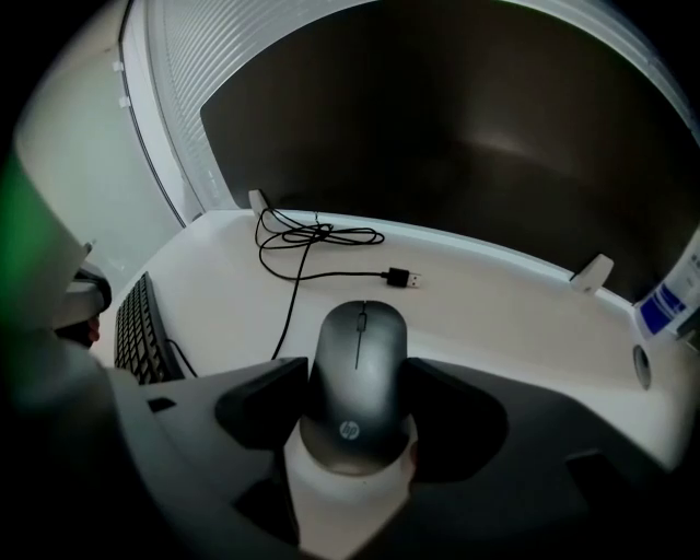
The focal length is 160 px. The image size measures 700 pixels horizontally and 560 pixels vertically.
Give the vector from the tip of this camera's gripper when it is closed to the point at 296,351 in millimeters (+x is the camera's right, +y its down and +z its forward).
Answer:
(-37, 3, 13)

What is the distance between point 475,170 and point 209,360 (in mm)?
301

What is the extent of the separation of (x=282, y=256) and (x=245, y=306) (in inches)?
3.13

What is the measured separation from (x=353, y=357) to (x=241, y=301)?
142 millimetres

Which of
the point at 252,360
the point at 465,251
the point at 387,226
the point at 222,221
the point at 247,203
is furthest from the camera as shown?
the point at 222,221

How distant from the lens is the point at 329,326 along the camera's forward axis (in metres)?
0.107

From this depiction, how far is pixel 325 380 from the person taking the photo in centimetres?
8.7

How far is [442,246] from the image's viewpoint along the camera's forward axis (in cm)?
18.4

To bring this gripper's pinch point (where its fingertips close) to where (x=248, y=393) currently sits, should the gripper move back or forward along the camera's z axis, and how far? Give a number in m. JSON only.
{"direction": "back", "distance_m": 0.062}

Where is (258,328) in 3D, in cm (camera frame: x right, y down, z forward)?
(-8.6, 4.5, 13.6)

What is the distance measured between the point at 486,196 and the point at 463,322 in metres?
0.123

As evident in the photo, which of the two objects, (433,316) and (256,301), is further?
(256,301)

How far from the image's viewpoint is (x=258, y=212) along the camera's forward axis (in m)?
0.292

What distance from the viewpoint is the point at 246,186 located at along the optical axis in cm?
26.3

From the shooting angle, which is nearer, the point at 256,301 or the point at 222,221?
the point at 256,301

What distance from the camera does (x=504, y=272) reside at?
14.7 cm

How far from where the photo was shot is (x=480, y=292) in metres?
0.136

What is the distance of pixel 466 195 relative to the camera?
135 mm

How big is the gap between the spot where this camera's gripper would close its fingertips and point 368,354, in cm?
2.4

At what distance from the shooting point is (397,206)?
0.180m

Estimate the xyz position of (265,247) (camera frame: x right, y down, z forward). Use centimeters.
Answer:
(-12.6, -4.6, 21.9)

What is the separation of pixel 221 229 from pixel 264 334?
32.9 centimetres

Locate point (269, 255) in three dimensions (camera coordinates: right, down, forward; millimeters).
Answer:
(-114, -33, 210)

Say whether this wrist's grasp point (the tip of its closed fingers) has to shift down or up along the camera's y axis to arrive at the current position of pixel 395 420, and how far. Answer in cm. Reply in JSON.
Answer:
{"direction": "down", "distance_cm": 2.6}

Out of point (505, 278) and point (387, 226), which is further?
point (387, 226)

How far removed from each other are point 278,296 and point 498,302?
0.215 m

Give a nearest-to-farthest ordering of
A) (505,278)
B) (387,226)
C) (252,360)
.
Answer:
(252,360) → (505,278) → (387,226)
